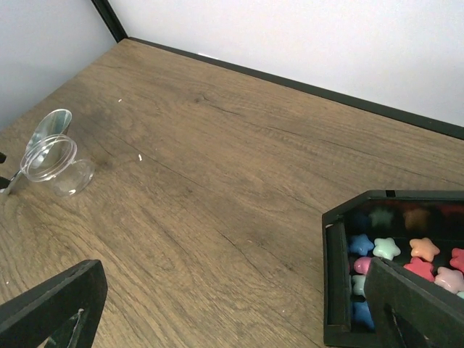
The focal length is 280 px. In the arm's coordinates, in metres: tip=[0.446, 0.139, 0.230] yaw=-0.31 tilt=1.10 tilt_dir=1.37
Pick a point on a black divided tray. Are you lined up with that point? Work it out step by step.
Black divided tray: at (442, 206)
Going straight down, the gripper lands: below the image
Error right in the image ~ 0.145 m
Error up in the image ~ 0.089 m
Image right, in the arm's axes = (cos(yaw), sin(yaw)) = (cos(-0.31), sin(-0.31)) = (0.952, -0.305)
Image up, in the arm's axes = (-sin(yaw), cos(yaw)) = (0.305, 0.952)
Move = error right * image right + error up * image up = 0.145 * (0.952, -0.305) + 0.089 * (0.305, 0.952) = (0.165, 0.041) m
Goal = tip + move = (0.446, 0.139) + (0.165, 0.041) = (0.611, 0.180) m
Length of the move = sqrt(0.165**2 + 0.041**2) = 0.170 m
Lined up (within 0.02 m)? 0.170 >= 0.02, so no
